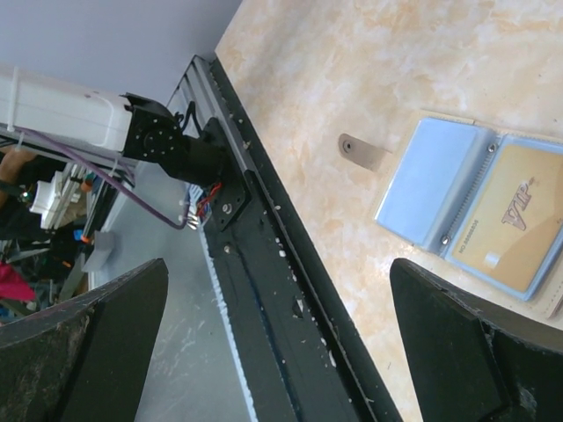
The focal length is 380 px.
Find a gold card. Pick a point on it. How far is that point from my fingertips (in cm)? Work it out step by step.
Where the fingertips would meet: pixel (278, 266), depth: about 14.9 cm
Gold card: pixel (536, 182), depth: about 23.5 cm
Forward = object depth - fingertip depth = 23.5 - 14.9 = 8.6 cm
Right of the fingertips: about 15.8 cm
Down from the fingertips: about -4.0 cm
Distance = sqrt(forward^2 + right^2 + down^2) = sqrt(8.6^2 + 15.8^2 + (-4.0)^2) = 18.4 cm
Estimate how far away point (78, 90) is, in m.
0.411
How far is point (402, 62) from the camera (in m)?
0.348
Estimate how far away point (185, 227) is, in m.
0.597
